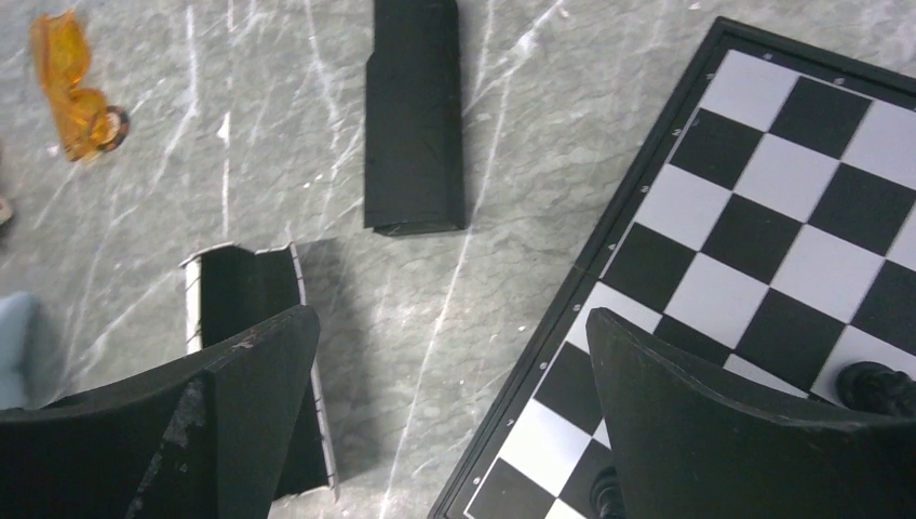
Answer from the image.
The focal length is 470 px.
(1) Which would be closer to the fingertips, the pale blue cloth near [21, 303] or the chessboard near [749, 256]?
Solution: the chessboard
